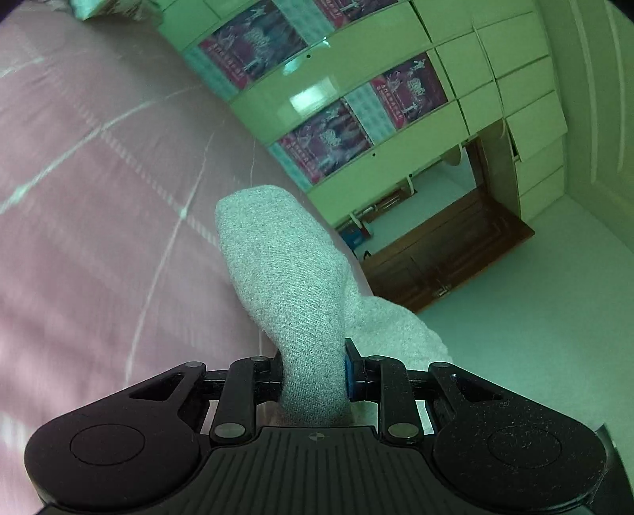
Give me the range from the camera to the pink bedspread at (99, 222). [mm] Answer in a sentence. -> The depth of the pink bedspread at (99, 222) is 208 mm.
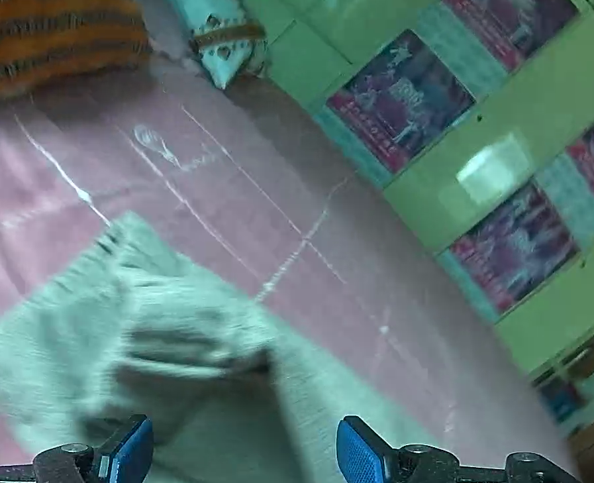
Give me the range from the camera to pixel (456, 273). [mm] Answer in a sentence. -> The depth of pixel (456, 273) is 2032 mm.
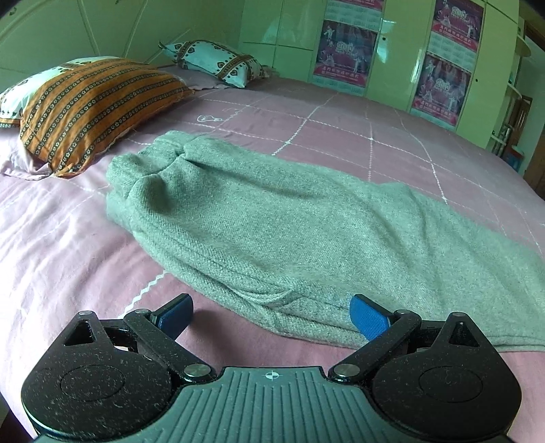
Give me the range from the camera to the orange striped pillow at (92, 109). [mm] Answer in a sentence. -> The depth of the orange striped pillow at (92, 109) is 289 mm.
